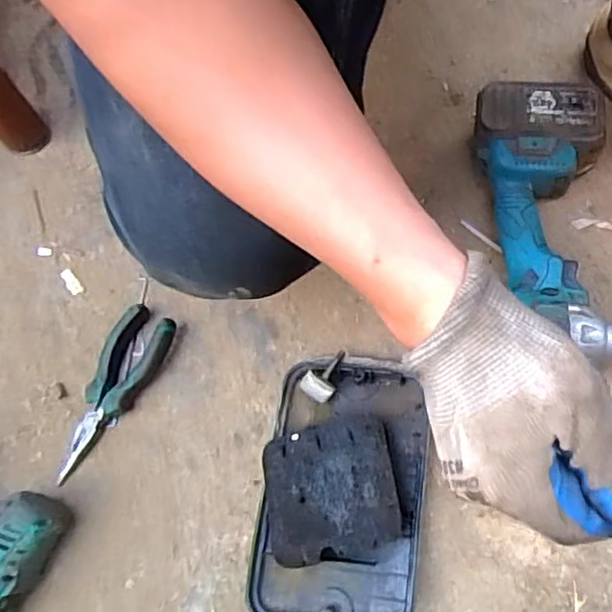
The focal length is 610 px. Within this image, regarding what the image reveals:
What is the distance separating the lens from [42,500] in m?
0.51

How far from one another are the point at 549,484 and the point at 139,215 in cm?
25.3

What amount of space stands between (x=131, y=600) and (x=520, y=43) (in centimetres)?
59.7

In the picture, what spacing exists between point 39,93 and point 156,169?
36.4 cm

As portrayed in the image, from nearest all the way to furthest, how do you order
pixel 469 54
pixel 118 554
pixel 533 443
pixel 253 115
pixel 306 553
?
pixel 533 443 → pixel 253 115 → pixel 306 553 → pixel 118 554 → pixel 469 54

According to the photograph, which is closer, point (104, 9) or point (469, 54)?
point (104, 9)

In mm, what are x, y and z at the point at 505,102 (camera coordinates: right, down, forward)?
(168, -171, 481)

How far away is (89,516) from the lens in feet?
1.73

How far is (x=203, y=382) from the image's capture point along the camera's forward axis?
0.55 meters

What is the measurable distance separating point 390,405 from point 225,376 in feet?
0.47

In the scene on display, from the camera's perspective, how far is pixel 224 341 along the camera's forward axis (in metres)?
0.56

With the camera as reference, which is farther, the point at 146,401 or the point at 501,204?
the point at 146,401

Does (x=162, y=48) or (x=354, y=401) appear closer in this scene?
(x=162, y=48)

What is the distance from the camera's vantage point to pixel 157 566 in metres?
0.50

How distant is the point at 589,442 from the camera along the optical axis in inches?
8.77

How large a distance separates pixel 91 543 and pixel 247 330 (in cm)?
20.0

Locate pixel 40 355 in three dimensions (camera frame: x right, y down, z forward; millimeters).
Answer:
(-213, 40, 569)

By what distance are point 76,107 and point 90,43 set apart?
0.38 metres

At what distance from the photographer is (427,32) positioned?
602 millimetres

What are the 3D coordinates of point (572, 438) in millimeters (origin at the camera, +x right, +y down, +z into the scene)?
(106, 53, 227)

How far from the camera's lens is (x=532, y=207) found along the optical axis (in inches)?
19.09

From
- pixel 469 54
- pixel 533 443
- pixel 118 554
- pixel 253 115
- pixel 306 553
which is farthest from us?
pixel 469 54

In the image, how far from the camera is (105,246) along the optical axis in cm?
59.3
